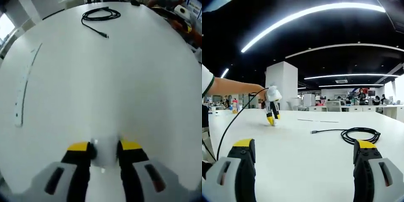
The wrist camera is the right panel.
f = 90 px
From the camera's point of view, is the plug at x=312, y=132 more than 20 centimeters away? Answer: Yep
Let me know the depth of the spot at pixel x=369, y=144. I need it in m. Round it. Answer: It's about 0.07 meters away.
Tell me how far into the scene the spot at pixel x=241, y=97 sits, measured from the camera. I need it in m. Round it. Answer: About 6.05 meters from the camera.
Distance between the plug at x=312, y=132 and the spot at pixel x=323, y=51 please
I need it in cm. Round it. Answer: About 326 centimeters.
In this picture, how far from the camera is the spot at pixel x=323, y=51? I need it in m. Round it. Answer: Maybe 2.86 meters.
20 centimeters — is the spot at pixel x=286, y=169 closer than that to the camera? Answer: Yep
